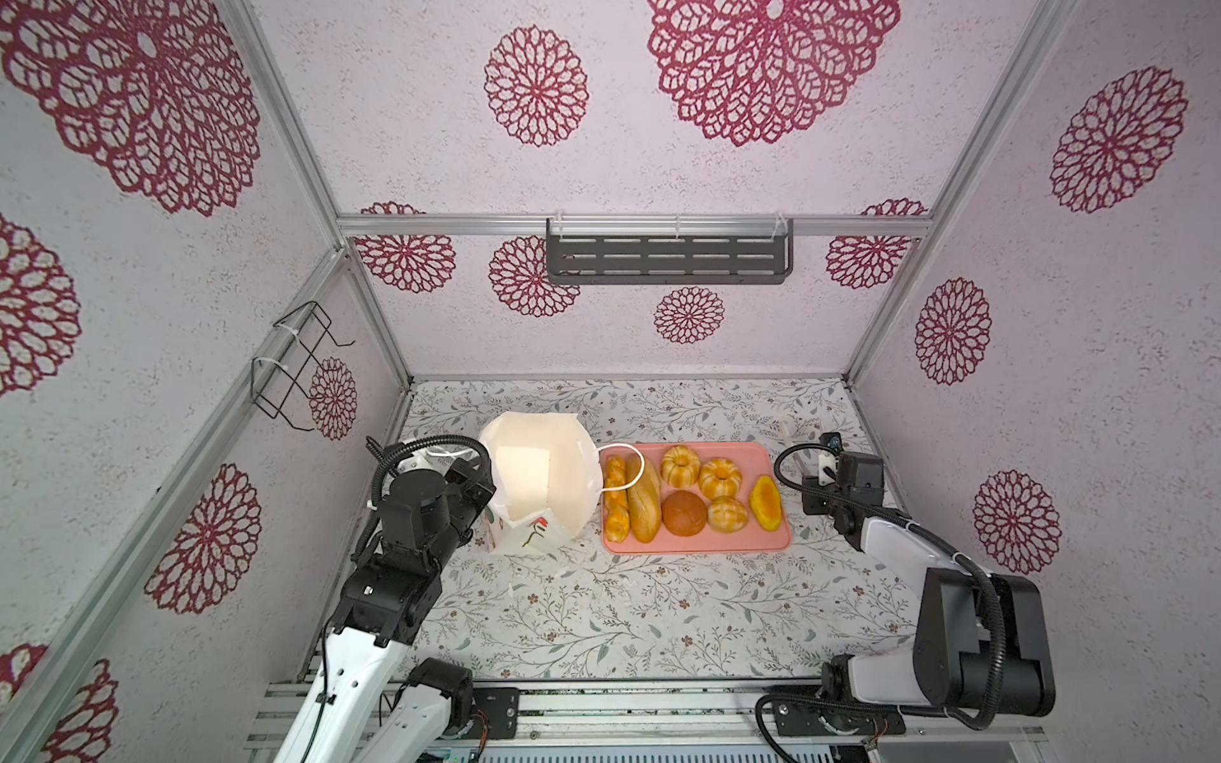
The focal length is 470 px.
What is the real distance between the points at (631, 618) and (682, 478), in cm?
30.3
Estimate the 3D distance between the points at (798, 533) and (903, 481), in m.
0.337
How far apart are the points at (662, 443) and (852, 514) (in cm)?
49.1
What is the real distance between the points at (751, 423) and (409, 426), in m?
0.831
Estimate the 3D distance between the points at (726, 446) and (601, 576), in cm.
42.7
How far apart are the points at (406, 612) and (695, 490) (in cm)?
67.3
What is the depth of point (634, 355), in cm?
124.2
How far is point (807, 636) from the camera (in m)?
0.841
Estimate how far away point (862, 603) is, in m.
0.872
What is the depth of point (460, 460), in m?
0.617
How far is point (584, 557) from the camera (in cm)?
93.3
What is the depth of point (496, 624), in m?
0.853
